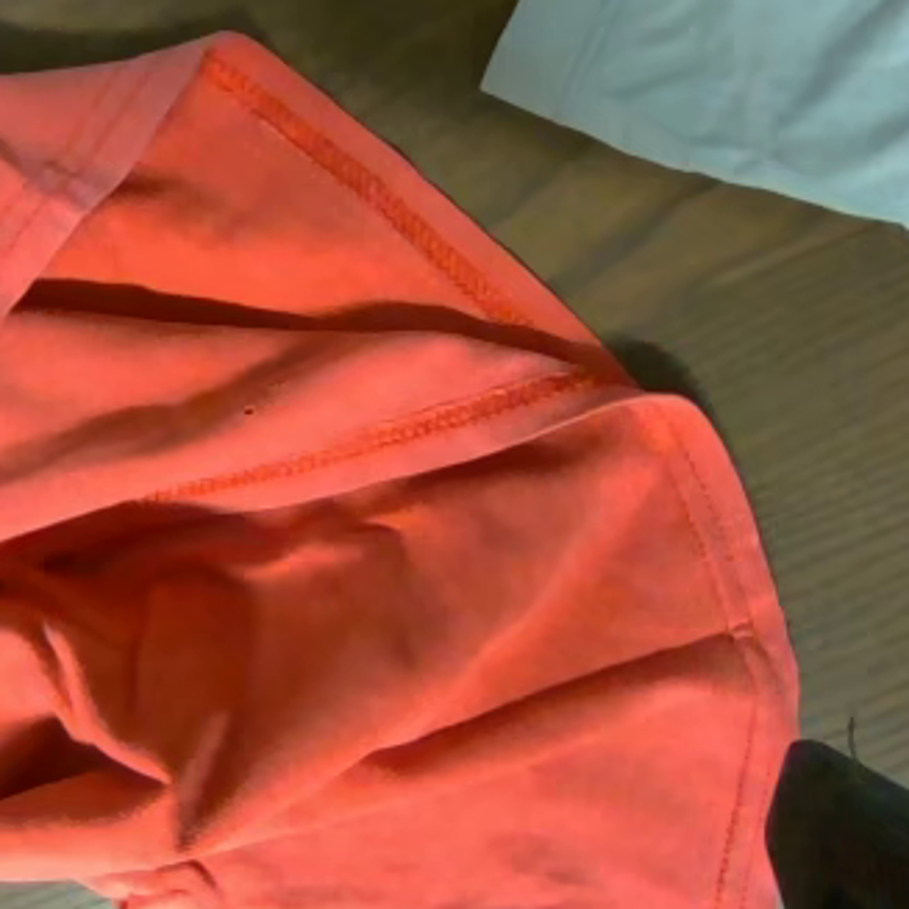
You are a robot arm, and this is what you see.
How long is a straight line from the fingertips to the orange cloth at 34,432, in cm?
13.5 centimetres
